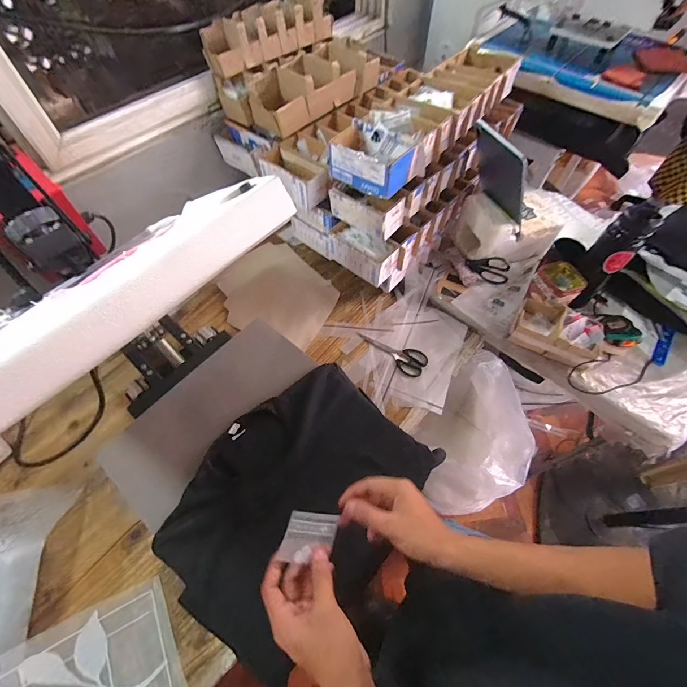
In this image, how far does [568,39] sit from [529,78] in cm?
16.2

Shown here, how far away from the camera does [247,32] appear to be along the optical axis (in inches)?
30.53

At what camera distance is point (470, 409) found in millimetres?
1116

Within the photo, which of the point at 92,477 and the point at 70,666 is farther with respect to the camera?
the point at 92,477

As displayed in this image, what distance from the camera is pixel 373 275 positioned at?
0.756 meters

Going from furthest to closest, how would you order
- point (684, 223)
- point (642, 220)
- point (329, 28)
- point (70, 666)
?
1. point (329, 28)
2. point (684, 223)
3. point (642, 220)
4. point (70, 666)

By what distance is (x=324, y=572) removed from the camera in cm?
37.5

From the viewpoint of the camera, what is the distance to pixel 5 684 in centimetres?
50.7

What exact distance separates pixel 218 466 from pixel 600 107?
1370 millimetres

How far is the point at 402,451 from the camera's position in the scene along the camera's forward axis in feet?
1.953

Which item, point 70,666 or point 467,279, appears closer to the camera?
point 70,666

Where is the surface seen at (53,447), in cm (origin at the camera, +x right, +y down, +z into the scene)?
(-62.2, 22.4, 72.4)

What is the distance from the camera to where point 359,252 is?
73.2 centimetres

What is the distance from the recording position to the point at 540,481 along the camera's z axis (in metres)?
1.265

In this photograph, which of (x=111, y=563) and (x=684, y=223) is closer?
(x=111, y=563)

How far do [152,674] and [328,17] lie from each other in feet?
4.660

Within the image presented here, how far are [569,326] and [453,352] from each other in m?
0.254

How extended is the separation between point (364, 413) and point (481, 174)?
2.310 feet

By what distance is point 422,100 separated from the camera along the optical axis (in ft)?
2.525

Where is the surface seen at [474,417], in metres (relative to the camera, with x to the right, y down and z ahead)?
(0.430, 0.244, 1.109)

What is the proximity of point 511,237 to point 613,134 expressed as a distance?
588mm

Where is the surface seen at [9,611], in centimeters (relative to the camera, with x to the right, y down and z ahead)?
(-53.3, 42.8, 53.9)

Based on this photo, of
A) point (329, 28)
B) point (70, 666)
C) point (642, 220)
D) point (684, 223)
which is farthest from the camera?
point (329, 28)
